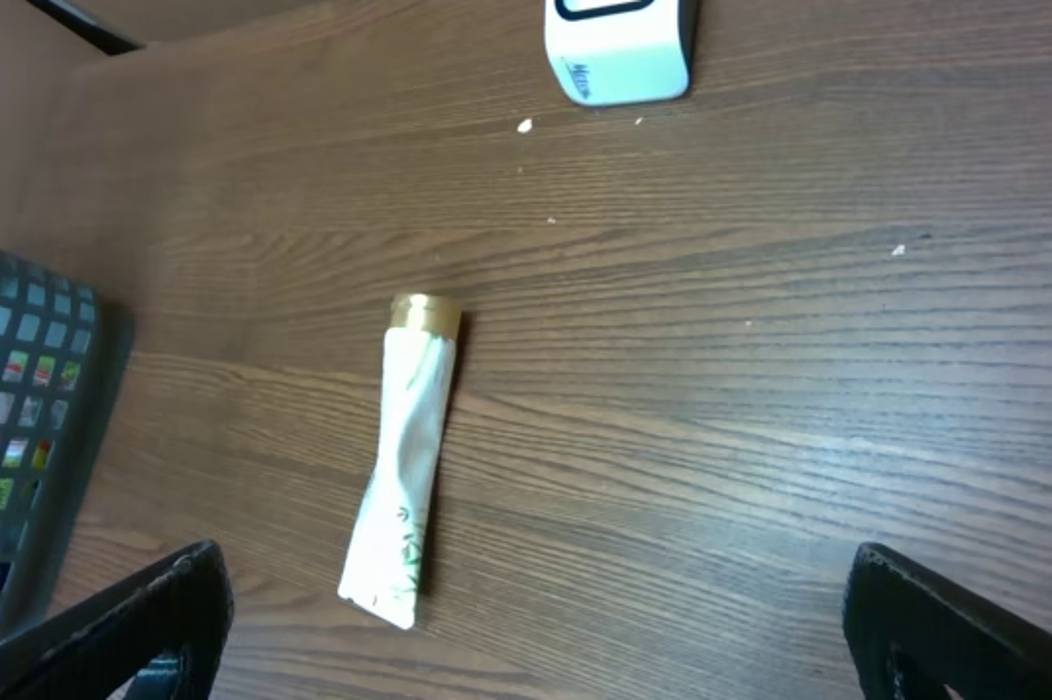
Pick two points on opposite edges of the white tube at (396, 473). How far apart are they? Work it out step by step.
Physical size: about 21.0 cm
Edge pixels: (375, 612), (424, 294)
Size in pixels = sqrt((424 - 375)^2 + (612 - 294)^2) = 322 px
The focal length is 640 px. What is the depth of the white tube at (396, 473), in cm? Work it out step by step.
Distance from the camera = focal length * physical size / size in pixels = 640 * 21.0 / 322 = 41.7 cm
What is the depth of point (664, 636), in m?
0.348
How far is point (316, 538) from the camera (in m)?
0.473
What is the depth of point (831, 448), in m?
0.334
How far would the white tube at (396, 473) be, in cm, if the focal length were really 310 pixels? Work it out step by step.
Distance from the camera = focal length * physical size / size in pixels = 310 * 21.0 / 322 = 20.2 cm
